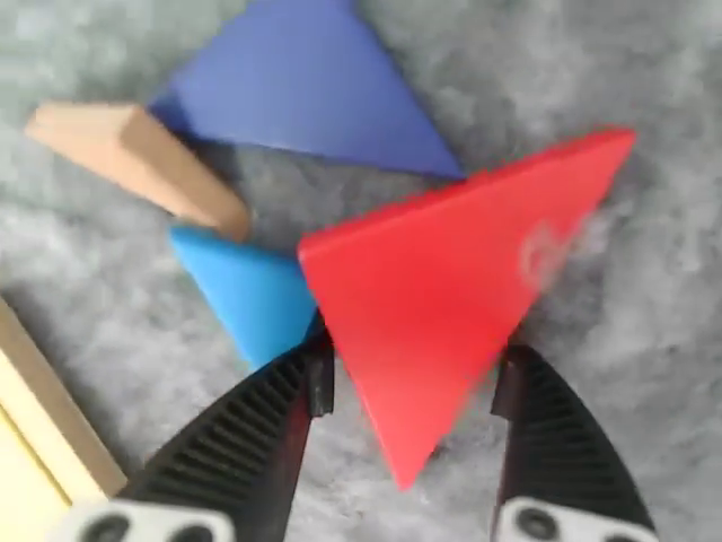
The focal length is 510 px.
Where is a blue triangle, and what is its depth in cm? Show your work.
Location: (254, 288)
Endpoints: (209, 303), (282, 256)
Size in the image = √((282 - 209)² + (303 - 256)²) = 87 px
True size ≈ 1.8 cm
Depth = focal length × true size / size in the image = 510 × 1.8 / 87 = 10.6 cm
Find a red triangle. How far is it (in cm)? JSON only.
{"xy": [424, 282], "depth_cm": 10.1}
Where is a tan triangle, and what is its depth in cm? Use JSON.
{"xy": [116, 140], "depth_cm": 8.3}
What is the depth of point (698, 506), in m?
0.130
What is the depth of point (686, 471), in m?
0.127
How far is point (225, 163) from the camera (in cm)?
11.0
